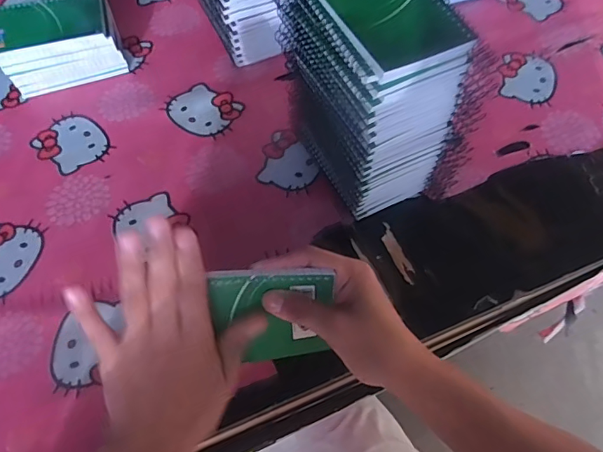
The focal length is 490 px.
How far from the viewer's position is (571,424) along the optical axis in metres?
1.26

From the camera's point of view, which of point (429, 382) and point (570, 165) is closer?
point (429, 382)

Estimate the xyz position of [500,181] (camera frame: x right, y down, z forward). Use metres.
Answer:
(0.217, -0.048, 0.531)

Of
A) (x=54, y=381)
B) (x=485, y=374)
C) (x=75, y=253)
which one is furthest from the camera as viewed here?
(x=485, y=374)

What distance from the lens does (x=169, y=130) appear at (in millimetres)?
579

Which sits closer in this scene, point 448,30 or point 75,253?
point 448,30

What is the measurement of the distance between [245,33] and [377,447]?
0.49 m

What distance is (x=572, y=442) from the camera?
1.250 feet

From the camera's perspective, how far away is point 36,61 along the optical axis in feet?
1.91

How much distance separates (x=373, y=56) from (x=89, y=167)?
36.6 centimetres

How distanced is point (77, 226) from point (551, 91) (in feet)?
1.90

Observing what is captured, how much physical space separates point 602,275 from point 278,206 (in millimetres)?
371

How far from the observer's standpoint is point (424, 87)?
373 millimetres

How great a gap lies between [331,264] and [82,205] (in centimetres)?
31.6

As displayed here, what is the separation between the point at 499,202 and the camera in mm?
522

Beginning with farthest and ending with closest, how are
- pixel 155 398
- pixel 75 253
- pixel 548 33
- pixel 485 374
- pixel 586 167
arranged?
pixel 485 374 > pixel 548 33 > pixel 586 167 > pixel 75 253 > pixel 155 398

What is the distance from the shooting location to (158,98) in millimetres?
605

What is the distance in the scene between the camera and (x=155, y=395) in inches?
13.28

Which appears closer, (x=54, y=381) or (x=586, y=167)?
(x=54, y=381)

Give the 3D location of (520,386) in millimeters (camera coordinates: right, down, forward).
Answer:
(578, 423, 1290)

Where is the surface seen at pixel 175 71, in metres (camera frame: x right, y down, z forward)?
(-0.164, -0.200, 0.630)

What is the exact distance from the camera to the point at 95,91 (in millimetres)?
613

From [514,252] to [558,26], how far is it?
368 mm
